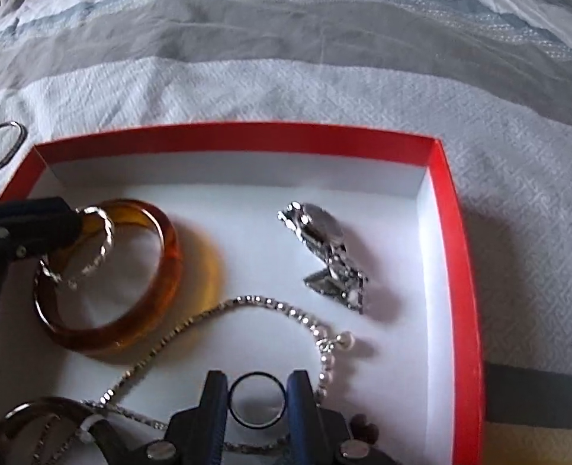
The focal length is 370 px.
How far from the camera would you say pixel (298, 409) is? The camera is 9.4 centimeters from pixel (298, 409).
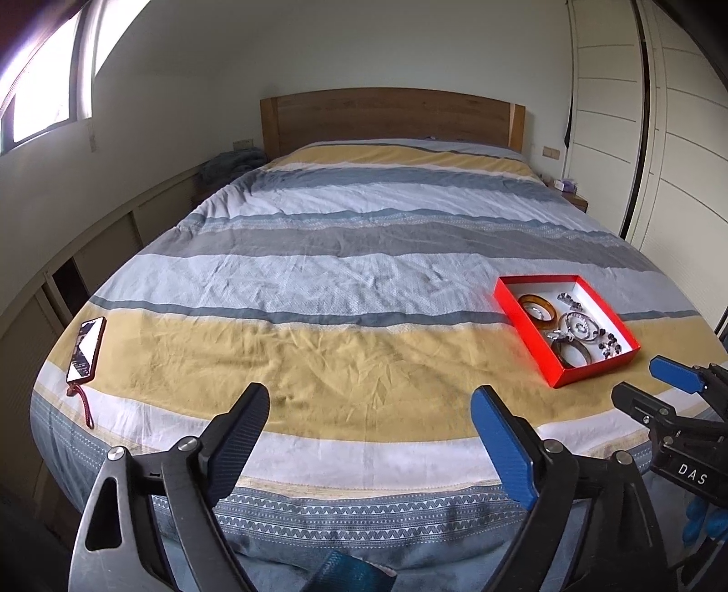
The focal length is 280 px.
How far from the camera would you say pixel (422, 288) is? The camera is 45.4 centimeters from pixel (422, 288).
